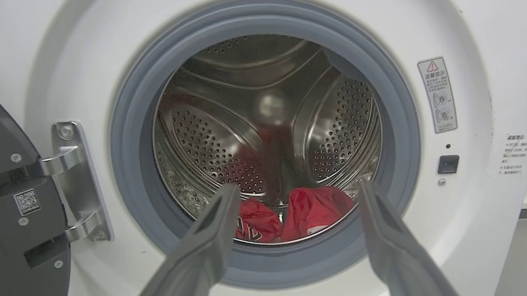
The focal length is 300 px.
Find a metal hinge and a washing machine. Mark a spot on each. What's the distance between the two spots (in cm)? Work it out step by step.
Metal hinge: pixel (68, 165), depth ~ 29.9 cm
Washing machine: pixel (129, 84), depth ~ 29.4 cm
Difference across the image ~ 10.3 cm
Depth difference = 29.9 - 29.4 = 0.5 cm
Distance = sqrt(difference across the image**2 + depth difference**2) = sqrt(10.3**2 + 0.5**2) = 10.3 cm
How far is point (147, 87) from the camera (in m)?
0.298
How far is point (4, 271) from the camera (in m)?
0.255
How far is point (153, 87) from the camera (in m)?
0.299
